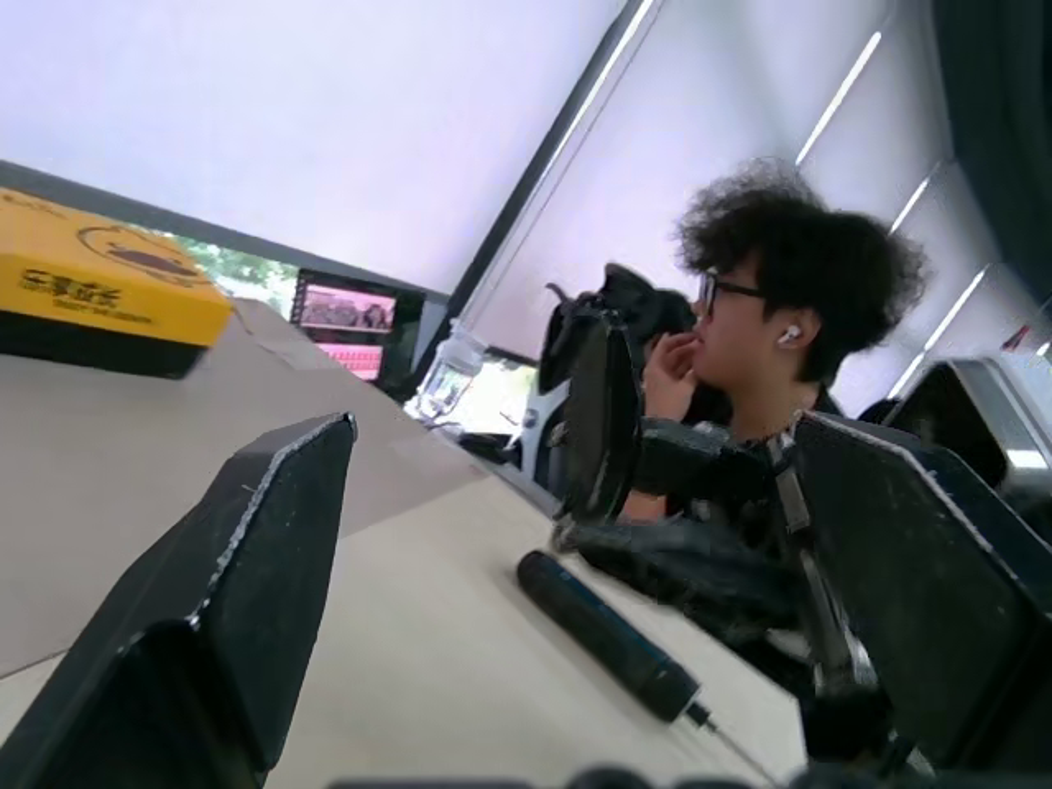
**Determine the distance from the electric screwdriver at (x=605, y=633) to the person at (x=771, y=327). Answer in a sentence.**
The segment joining the electric screwdriver at (x=605, y=633) and the person at (x=771, y=327) has a length of 46.1 cm.

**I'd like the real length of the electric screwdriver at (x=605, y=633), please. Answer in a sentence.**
The actual length of the electric screwdriver at (x=605, y=633) is close to 17.3 cm.

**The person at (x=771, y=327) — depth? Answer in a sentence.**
The person at (x=771, y=327) sits 79.5 cm from the camera.

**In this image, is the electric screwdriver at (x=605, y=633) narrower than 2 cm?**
No.

